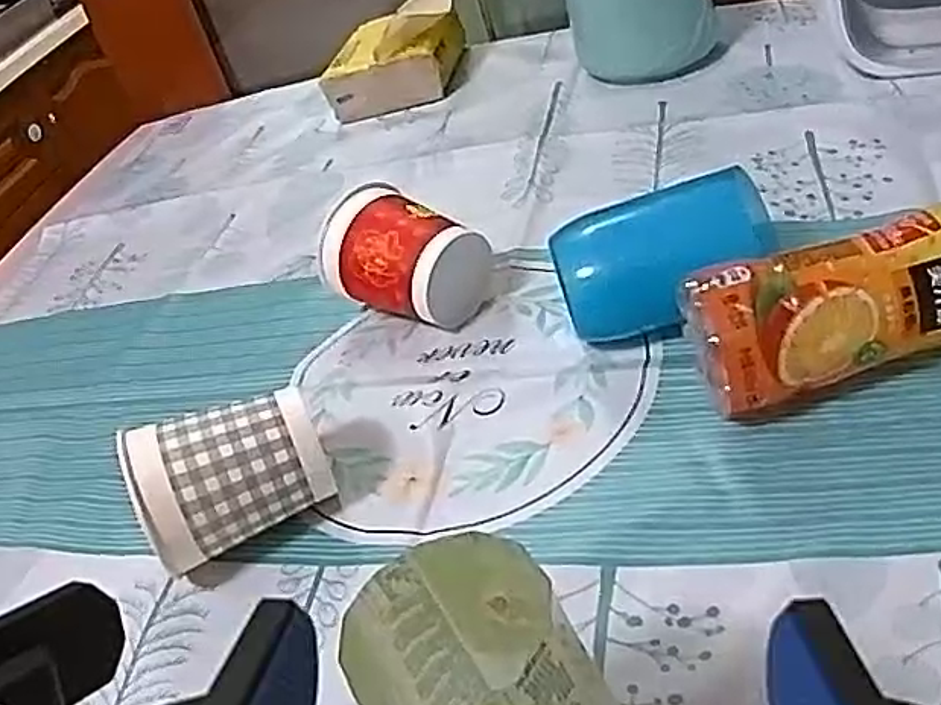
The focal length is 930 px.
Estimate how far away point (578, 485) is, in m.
0.392
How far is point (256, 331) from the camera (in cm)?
54.9
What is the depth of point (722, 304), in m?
0.362
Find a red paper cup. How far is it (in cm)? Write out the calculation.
Position in the image: (399, 256)
Endpoints: (327, 220), (485, 299)
Size in pixels = √((485 − 327)² + (299 − 220)²) = 177 px
Physical size ≈ 9.7 cm
Depth = focal length × physical size / size in pixels = 930 × 9.7 / 177 = 51.0 cm
